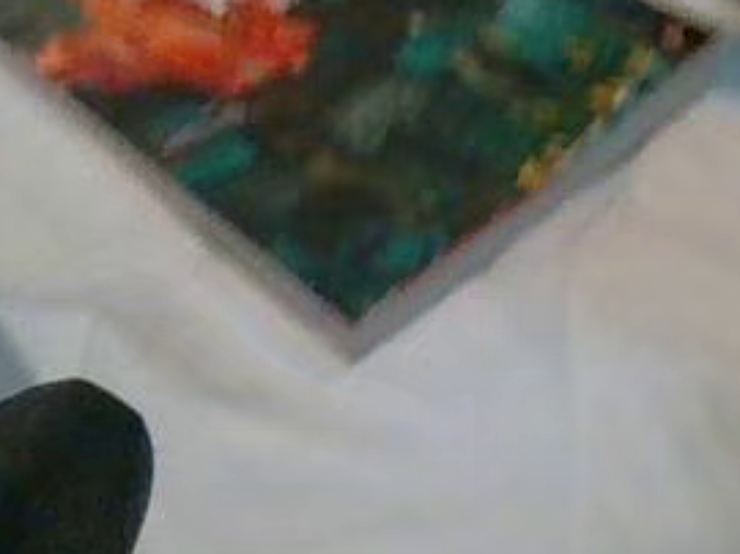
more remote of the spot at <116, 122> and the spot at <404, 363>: the spot at <116, 122>
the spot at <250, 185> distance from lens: 31.4 centimeters
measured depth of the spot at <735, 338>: 29.0 centimeters
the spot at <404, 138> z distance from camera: 31.8 centimeters
